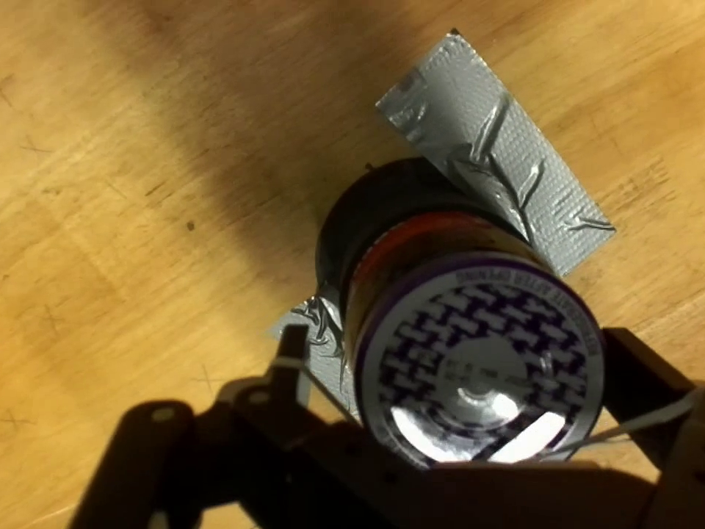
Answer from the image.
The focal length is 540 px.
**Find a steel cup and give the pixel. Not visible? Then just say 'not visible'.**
not visible

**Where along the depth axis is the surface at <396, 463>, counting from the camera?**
88 millimeters

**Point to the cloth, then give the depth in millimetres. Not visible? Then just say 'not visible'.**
not visible

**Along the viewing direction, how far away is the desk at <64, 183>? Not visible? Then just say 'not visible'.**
259 millimeters

